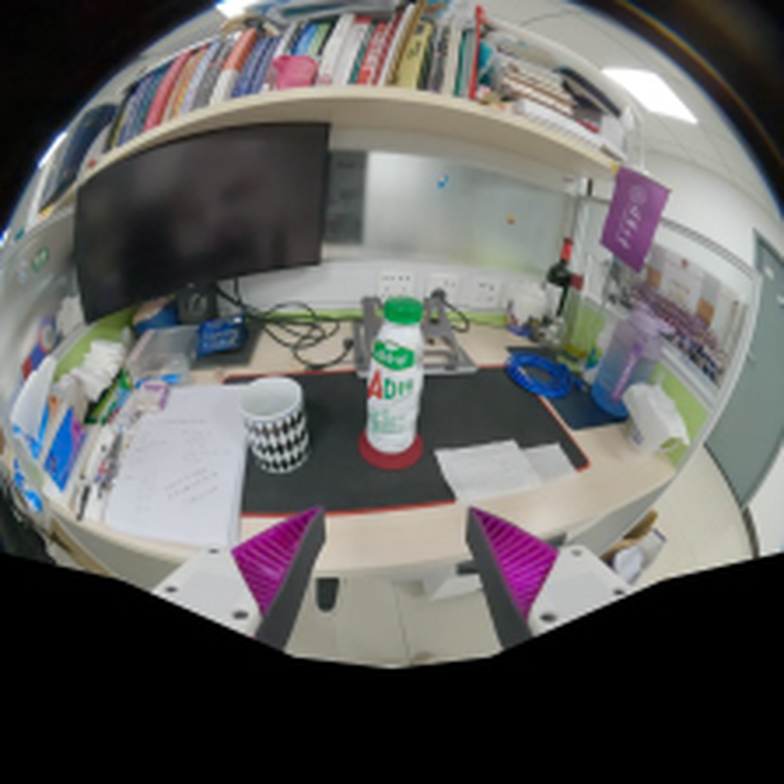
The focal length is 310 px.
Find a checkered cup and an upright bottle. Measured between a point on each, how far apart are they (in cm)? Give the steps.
Checkered cup: pixel (278, 432), depth ≈ 32.5 cm
Upright bottle: pixel (397, 383), depth ≈ 34.1 cm
Difference across the image ≈ 14.5 cm
Depth difference = 34.1 - 32.5 = 1.6 cm
Distance = √(difference across the image² + depth difference²) = √(14.5² + 1.6²) = 14.6 cm
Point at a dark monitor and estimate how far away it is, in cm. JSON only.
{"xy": [204, 218], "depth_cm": 41.8}
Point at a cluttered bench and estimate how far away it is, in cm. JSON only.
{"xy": [421, 526], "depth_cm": 32.1}
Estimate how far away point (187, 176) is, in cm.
34.2
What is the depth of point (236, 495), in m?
0.316
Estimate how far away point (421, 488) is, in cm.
36.5
